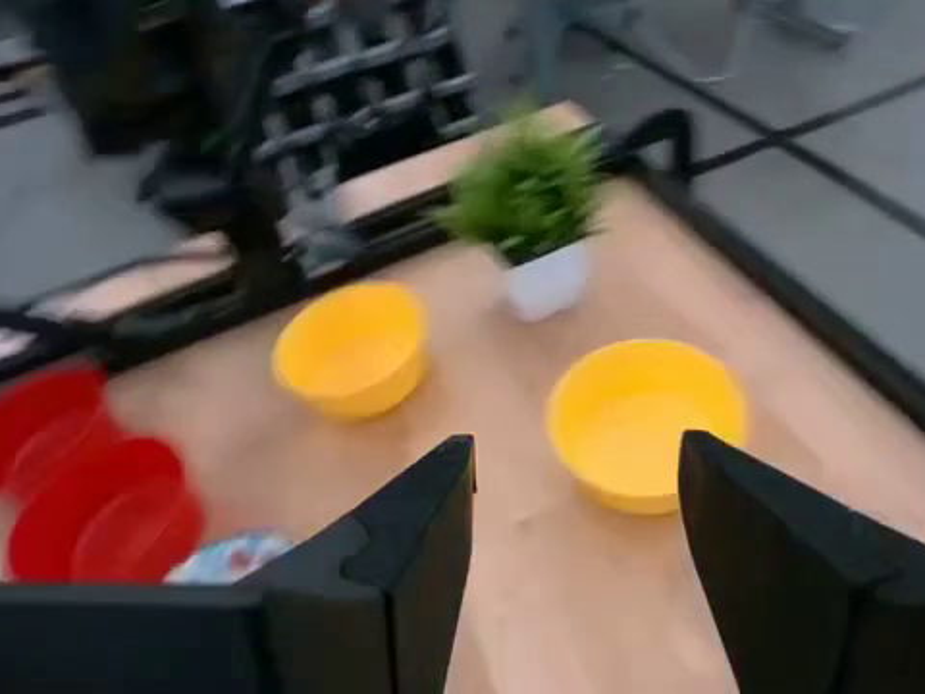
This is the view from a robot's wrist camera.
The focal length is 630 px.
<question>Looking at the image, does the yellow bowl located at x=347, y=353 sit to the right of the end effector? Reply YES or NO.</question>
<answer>NO</answer>
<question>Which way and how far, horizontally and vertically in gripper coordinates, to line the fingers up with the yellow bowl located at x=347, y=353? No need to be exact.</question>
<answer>Shift 15 cm left and 13 cm down.</answer>
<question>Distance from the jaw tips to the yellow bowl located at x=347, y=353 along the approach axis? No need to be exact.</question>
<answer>Still 39 cm.</answer>
